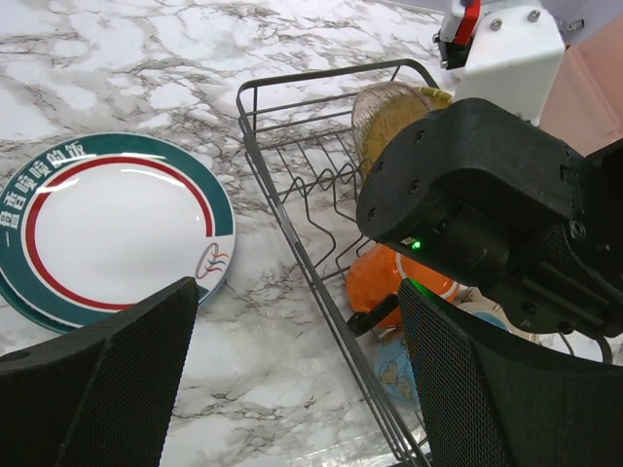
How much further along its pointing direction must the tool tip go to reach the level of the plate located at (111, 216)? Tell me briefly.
About 0.167 m.
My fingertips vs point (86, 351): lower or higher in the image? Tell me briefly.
The fingertips are higher in the image.
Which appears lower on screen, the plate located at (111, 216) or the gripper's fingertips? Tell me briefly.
In the image, the gripper's fingertips appear lower than the plate located at (111, 216).
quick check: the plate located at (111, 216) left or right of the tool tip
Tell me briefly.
It's left for the plate located at (111, 216).
